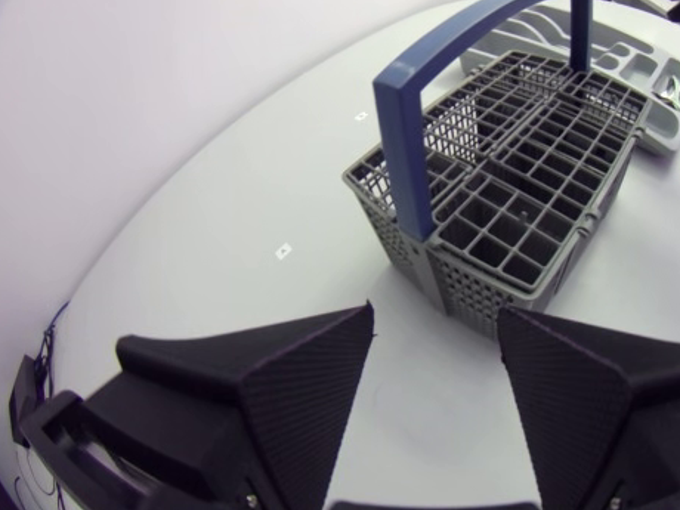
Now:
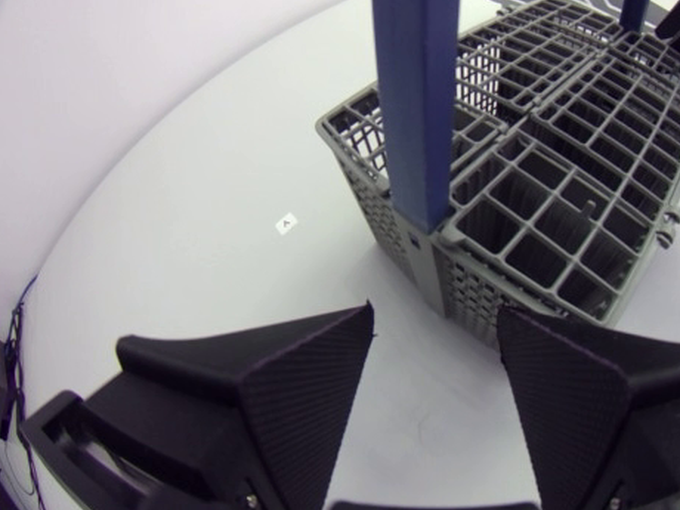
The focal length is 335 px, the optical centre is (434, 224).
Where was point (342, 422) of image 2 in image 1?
on the gripper
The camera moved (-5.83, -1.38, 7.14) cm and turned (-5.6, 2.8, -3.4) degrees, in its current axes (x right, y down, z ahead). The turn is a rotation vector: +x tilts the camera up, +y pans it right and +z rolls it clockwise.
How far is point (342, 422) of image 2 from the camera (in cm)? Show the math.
Match in image 1: it moves with the camera, so can't triangulate
Depth ≈ 8.1 cm
